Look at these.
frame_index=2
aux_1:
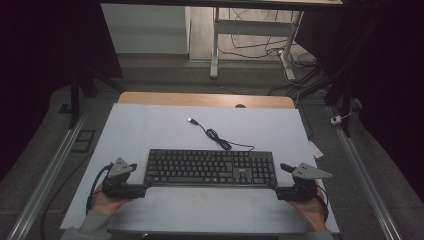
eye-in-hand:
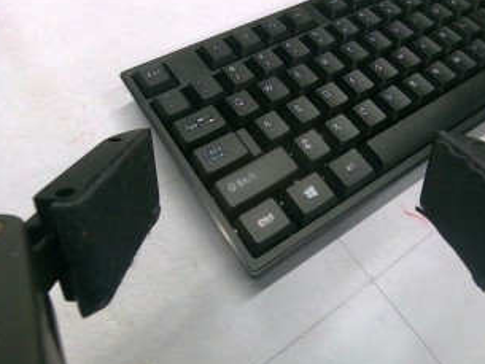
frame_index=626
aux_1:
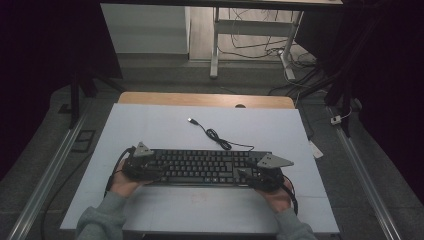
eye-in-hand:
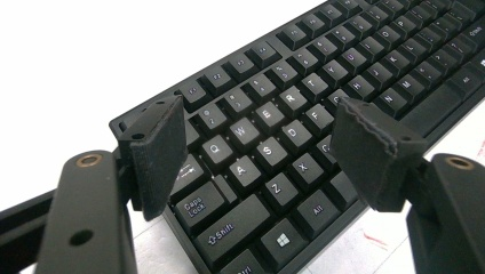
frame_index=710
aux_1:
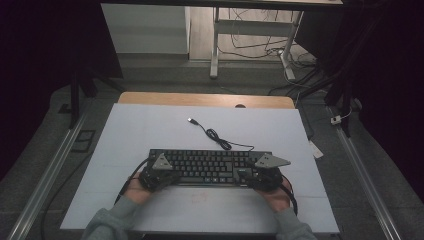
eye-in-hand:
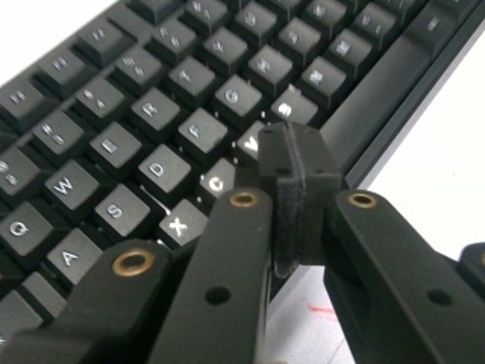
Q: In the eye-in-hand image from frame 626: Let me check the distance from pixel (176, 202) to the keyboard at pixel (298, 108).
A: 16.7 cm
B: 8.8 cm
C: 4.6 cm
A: B
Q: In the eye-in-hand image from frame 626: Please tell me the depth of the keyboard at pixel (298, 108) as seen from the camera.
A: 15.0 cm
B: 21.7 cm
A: A
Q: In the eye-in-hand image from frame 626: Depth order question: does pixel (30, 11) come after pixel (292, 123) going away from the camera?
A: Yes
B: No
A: A
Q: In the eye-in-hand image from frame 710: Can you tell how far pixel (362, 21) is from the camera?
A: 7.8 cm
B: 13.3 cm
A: B
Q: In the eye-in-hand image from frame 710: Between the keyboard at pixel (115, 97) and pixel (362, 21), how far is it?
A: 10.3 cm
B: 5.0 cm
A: A
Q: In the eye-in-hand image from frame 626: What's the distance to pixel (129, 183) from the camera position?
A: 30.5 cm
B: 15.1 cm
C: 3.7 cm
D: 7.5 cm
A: D
